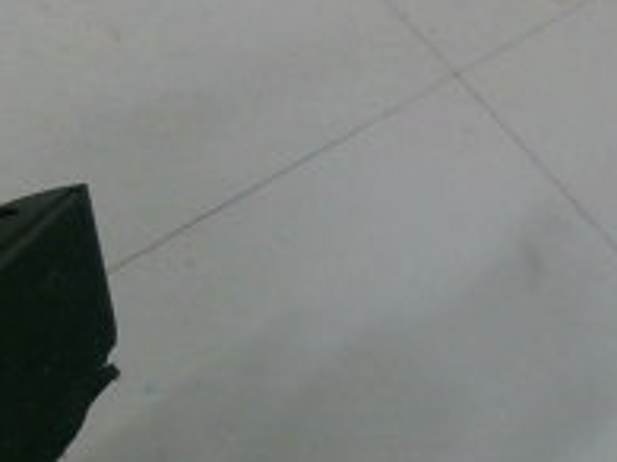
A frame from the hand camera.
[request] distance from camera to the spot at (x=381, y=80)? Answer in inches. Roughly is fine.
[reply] 6 inches
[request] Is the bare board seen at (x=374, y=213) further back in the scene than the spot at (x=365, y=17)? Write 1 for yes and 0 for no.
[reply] 0
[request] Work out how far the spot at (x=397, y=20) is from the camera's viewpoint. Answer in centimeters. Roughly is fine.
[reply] 17 centimeters
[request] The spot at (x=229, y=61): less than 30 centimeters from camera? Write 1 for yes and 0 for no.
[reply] 1
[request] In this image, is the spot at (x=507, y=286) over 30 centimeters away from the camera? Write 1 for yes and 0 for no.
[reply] 0
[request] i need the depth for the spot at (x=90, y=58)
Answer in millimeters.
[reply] 162 millimeters
